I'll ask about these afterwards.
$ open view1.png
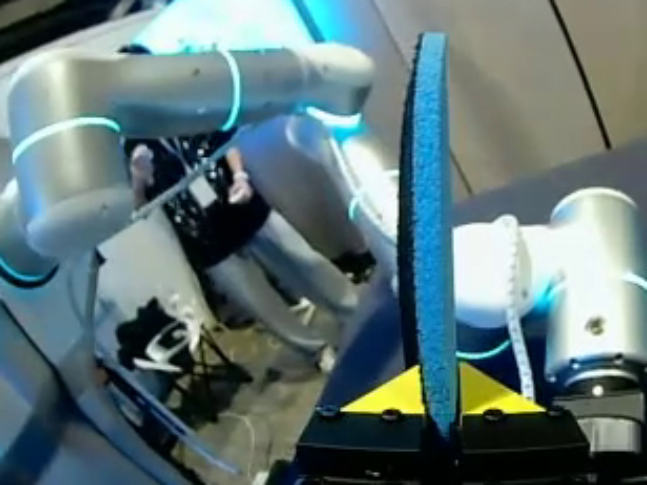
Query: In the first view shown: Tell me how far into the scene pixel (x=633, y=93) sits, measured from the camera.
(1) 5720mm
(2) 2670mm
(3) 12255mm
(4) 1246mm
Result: 4
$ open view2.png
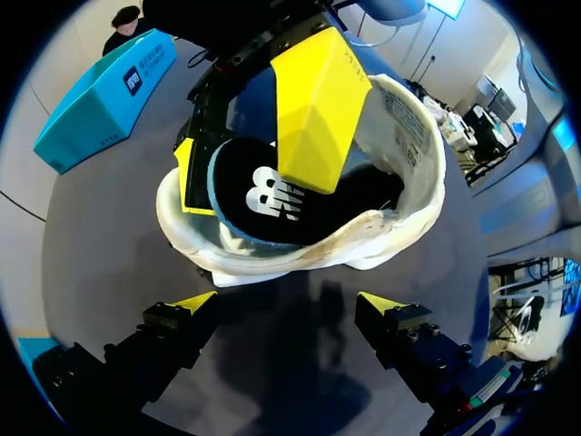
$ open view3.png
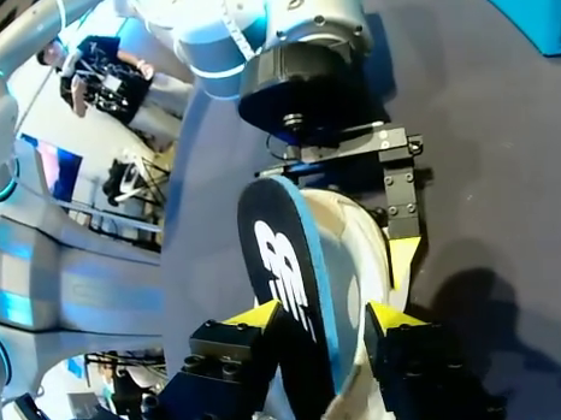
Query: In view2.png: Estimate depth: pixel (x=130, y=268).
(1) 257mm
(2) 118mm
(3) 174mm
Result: 3
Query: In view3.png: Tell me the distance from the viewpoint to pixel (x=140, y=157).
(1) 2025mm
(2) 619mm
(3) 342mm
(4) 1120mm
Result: 1
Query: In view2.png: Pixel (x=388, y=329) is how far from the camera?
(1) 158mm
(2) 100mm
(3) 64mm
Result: 3
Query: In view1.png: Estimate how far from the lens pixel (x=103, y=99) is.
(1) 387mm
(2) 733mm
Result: 1
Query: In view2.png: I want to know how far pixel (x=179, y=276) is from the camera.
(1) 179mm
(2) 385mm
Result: 1
